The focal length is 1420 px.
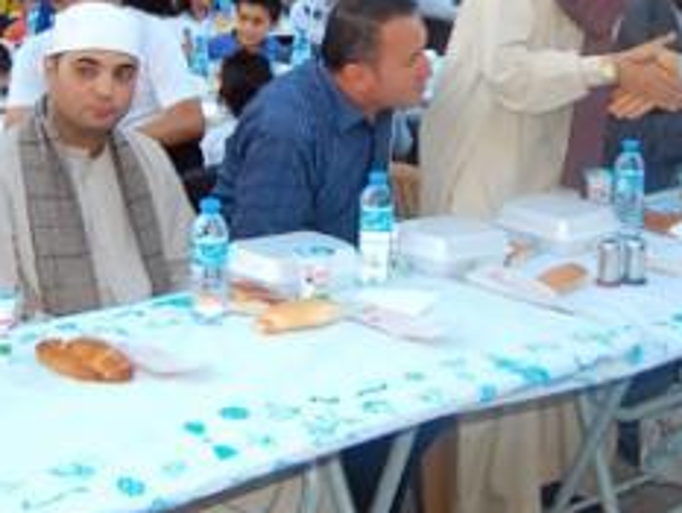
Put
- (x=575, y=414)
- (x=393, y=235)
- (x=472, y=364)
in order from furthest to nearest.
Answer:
(x=575, y=414) → (x=393, y=235) → (x=472, y=364)

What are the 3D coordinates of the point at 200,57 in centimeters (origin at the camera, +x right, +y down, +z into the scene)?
(-69, -97, 687)

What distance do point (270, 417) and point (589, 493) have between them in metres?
1.82

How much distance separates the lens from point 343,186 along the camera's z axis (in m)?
3.30

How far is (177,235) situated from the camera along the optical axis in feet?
10.4

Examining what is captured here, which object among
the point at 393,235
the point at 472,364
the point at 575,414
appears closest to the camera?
the point at 472,364

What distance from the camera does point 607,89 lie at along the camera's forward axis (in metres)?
3.70

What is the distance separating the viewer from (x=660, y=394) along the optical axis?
3.56 metres

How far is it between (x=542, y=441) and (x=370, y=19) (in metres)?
1.19

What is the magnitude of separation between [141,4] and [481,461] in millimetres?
3149

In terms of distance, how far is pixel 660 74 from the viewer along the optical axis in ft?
11.1

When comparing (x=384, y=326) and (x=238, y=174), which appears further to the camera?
(x=238, y=174)

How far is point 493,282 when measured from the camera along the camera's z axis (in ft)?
9.85

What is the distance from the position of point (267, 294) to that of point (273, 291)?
2cm

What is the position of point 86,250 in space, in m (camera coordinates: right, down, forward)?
(-0.54, -0.01, 2.99)

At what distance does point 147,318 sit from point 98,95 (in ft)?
1.62

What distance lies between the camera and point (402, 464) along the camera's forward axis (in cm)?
273

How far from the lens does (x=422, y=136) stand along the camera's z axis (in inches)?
150

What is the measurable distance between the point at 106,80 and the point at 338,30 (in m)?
0.57

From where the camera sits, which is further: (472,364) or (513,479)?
(513,479)

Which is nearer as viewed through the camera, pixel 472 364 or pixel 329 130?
pixel 472 364

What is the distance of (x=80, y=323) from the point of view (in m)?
2.70

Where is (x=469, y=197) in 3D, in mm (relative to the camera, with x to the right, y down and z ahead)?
(335, -153, 3680)
